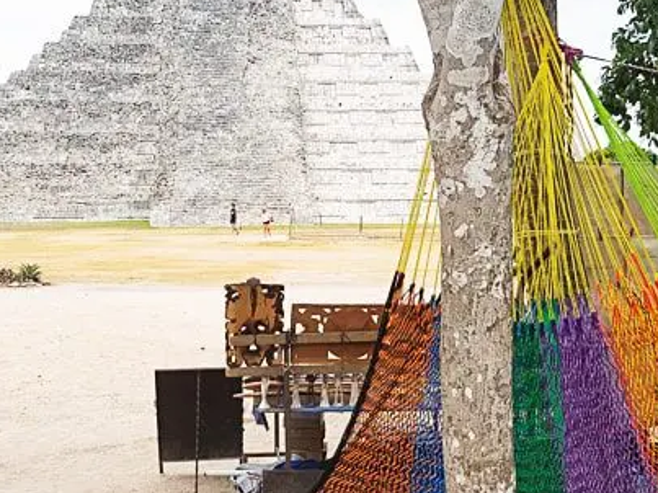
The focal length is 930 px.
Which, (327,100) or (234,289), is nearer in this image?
(234,289)

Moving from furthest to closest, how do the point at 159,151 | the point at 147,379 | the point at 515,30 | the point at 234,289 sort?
the point at 159,151 → the point at 147,379 → the point at 234,289 → the point at 515,30

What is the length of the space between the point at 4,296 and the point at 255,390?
729cm

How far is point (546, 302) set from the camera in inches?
90.6

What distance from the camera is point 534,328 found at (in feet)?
7.55

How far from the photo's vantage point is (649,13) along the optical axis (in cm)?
542

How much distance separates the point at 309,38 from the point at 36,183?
32.0 feet

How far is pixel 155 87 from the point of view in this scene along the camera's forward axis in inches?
1137

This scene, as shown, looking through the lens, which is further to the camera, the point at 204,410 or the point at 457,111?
the point at 204,410

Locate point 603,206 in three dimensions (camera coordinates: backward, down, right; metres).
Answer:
(-2.32, -0.10, 0.68)

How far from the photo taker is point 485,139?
1579 mm

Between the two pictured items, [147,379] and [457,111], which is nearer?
[457,111]

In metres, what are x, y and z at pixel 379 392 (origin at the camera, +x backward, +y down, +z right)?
(-2.50, 0.39, 0.13)

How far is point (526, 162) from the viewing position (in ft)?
7.60

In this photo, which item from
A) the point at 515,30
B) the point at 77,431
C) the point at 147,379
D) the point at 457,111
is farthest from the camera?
the point at 147,379

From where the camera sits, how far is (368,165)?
24.8m

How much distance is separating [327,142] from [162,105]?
5781mm

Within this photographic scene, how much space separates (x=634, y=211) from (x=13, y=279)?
30.6 feet

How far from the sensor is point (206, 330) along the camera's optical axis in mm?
7582

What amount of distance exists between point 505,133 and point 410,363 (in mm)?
1003

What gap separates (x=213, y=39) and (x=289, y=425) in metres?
27.2

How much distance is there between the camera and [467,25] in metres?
1.55

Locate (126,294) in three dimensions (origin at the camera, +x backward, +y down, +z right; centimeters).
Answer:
(-990, 51, -216)
